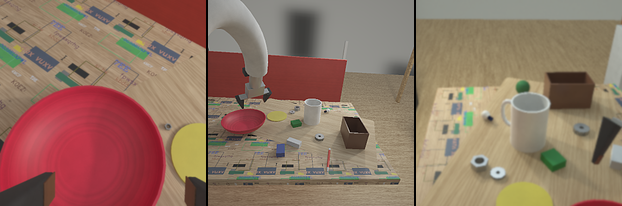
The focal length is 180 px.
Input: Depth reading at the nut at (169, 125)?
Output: 27.2 centimeters.
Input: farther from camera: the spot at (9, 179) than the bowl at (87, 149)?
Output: Nope.
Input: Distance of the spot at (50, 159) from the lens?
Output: 25.0 centimeters.
